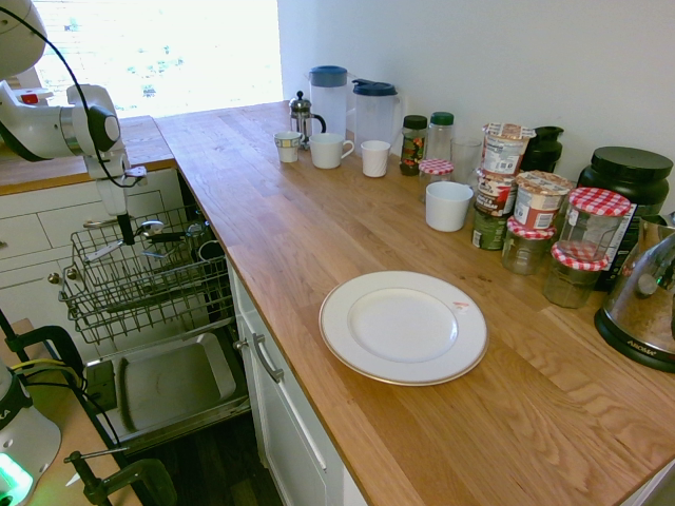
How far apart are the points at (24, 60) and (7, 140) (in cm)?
21.8
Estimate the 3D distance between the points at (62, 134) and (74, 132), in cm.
2.1
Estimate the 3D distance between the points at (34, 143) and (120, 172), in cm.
15.0
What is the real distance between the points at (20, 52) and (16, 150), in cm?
24.6
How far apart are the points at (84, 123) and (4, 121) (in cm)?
12.0
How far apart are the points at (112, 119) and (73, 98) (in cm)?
7.6
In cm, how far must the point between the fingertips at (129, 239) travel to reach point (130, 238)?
1.2
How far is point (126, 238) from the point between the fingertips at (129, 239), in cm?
1.4
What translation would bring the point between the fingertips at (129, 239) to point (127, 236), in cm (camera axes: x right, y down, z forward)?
0.3, -0.7, -1.5
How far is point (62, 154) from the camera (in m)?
0.78
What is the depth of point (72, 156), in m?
0.79
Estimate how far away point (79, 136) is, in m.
0.76
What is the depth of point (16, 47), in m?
0.57
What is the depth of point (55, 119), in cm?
74.6
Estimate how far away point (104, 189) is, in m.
0.84
